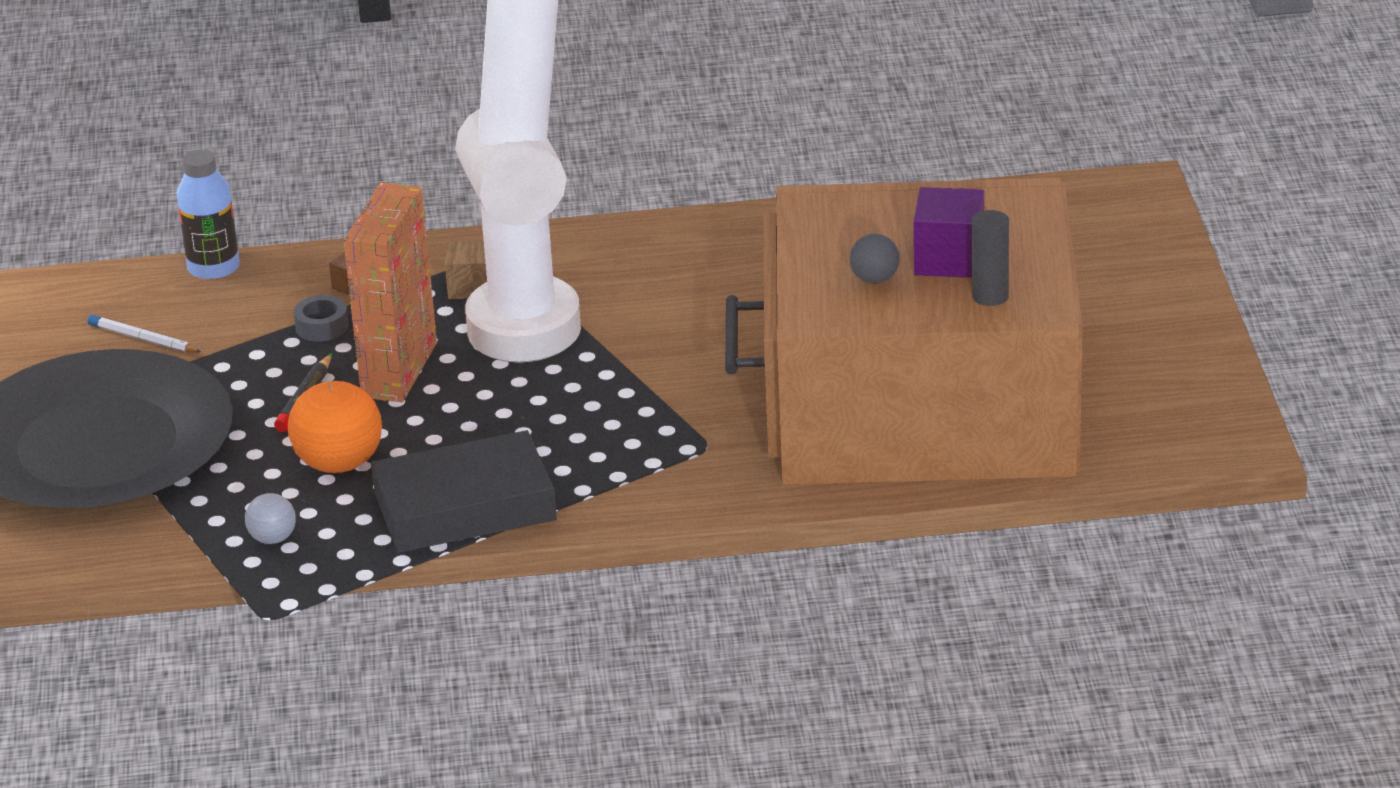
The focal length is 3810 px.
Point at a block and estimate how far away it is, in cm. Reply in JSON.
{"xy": [945, 231], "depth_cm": 323.1}
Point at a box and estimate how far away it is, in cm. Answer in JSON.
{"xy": [463, 491], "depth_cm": 322.6}
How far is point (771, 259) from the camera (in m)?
3.320
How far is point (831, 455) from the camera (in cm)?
326.0
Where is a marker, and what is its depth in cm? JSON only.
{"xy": [305, 385], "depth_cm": 340.4}
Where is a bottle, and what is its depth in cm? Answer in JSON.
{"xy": [207, 218], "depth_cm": 355.0}
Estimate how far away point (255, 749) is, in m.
4.152
